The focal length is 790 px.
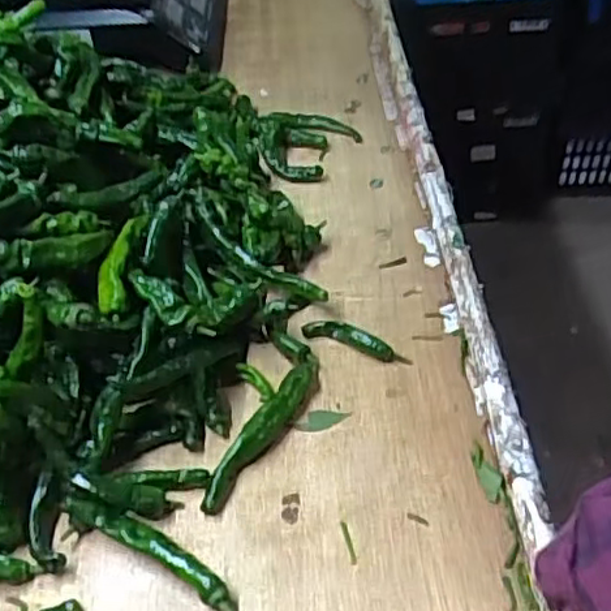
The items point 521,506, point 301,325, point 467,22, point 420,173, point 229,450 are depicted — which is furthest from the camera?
point 467,22

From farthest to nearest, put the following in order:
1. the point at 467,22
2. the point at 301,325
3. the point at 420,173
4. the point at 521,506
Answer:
1. the point at 467,22
2. the point at 420,173
3. the point at 301,325
4. the point at 521,506

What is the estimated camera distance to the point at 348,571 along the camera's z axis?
0.586 m

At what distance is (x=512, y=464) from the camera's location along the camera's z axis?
0.618 meters

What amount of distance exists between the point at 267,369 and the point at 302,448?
11.0 centimetres

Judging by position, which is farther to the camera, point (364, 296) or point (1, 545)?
point (364, 296)

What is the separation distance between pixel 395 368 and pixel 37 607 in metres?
0.348

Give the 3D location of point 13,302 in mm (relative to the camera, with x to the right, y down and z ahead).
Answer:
(-225, -2, 627)

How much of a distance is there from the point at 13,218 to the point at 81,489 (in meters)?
0.224

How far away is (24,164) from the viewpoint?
716mm

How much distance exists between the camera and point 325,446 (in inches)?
26.36

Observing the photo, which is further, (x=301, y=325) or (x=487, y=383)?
(x=301, y=325)

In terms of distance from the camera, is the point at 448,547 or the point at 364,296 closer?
the point at 448,547

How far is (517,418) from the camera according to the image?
0.637 meters

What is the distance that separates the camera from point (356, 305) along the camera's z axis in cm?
78.6

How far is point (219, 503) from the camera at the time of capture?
0.627 m

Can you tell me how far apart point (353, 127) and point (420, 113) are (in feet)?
0.297

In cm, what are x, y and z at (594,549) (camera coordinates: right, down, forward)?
(13.3, 11.3, 35.7)

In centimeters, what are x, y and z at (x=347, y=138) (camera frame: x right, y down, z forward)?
(5.3, -21.2, 100.4)

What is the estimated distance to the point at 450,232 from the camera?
814 millimetres

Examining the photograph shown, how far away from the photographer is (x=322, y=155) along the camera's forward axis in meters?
0.985

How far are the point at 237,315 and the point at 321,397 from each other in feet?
0.345

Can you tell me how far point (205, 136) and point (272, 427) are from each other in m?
0.392
